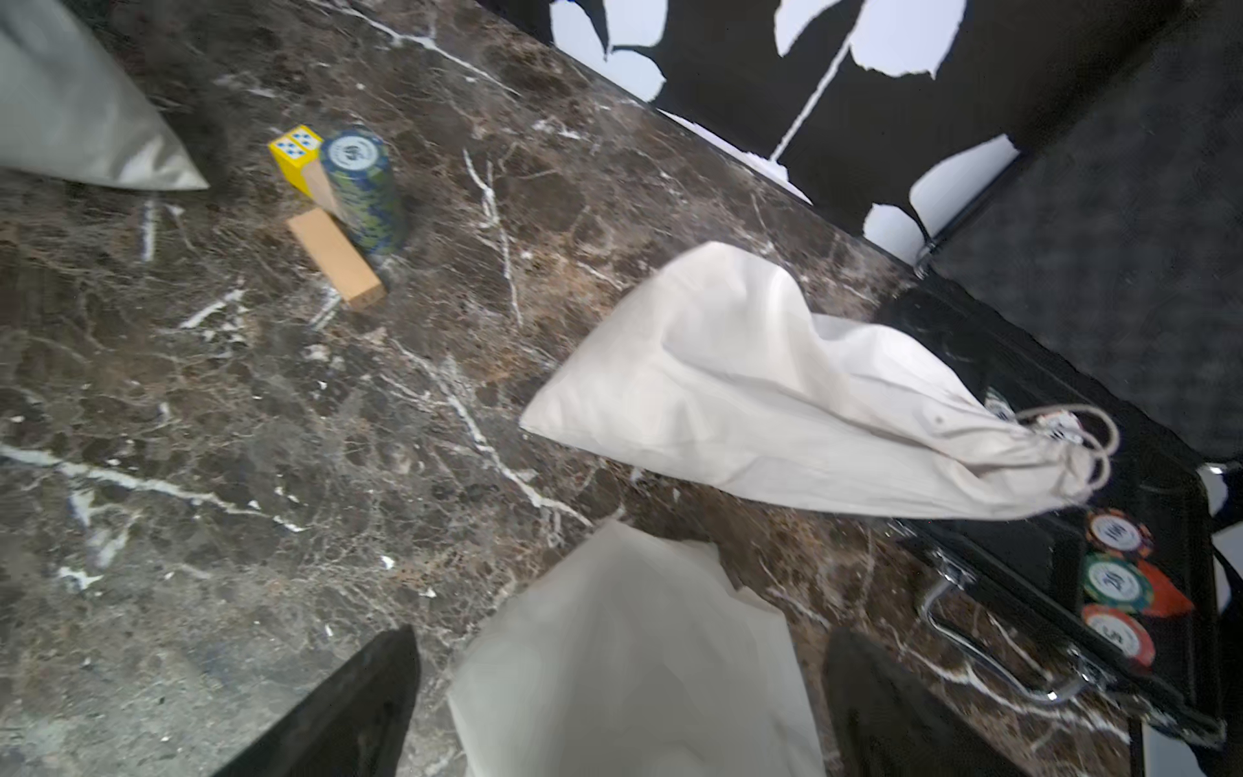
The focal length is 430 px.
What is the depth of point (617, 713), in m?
0.150
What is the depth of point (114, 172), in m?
0.283
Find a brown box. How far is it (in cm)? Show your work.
Pixel: (313, 228)
Endpoints: (304, 213), (371, 302)
Size in pixels = √((371 - 304)² + (302 - 213)²) = 111 px
Physical size ≈ 7.7 cm
Distance from the camera = focal length · physical size / size in pixels = 430 · 7.7 / 111 = 29.8 cm
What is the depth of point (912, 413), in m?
0.236
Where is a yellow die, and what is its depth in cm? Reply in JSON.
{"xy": [295, 149], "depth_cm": 30.4}
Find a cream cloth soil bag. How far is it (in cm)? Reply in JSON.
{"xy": [735, 392], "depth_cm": 23.2}
